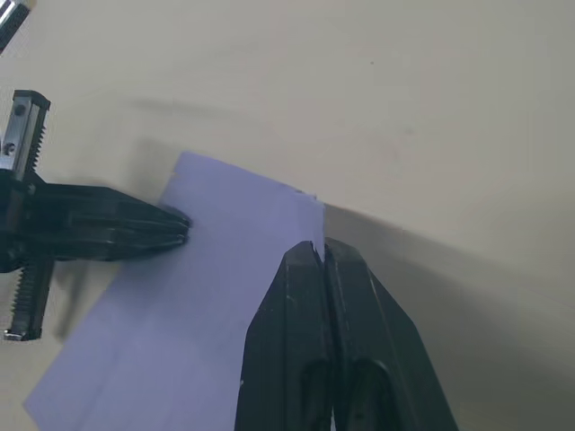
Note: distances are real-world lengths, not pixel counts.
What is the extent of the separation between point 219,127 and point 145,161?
5.7 centimetres

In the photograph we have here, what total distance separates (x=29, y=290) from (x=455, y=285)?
0.187 meters

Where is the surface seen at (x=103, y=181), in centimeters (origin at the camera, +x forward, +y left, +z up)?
(21.8, 11.5, 2.0)

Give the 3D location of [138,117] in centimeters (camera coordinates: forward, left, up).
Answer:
(22.9, 9.7, 6.3)

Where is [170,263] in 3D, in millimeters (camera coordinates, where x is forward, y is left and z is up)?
(156, 52, -22)

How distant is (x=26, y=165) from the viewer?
170mm

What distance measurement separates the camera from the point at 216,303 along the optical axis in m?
0.129

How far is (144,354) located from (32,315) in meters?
0.069

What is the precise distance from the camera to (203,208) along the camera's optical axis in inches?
6.13

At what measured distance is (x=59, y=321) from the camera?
0.621ft

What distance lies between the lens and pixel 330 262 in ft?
0.257

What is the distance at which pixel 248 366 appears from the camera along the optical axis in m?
0.059

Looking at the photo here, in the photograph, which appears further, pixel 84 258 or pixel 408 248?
pixel 84 258

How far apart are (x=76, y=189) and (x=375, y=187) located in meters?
0.142

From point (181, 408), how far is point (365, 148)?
0.363ft

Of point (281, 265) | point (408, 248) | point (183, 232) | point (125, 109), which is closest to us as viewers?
point (281, 265)

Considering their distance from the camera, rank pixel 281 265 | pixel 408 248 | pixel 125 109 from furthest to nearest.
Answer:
pixel 125 109 > pixel 408 248 > pixel 281 265

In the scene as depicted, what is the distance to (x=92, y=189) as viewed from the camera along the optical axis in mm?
169

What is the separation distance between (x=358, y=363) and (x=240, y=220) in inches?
3.42

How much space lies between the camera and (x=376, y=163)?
0.127 metres

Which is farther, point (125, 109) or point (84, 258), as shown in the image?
point (125, 109)

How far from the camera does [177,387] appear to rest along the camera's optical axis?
0.121 m

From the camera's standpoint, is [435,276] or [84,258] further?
[84,258]
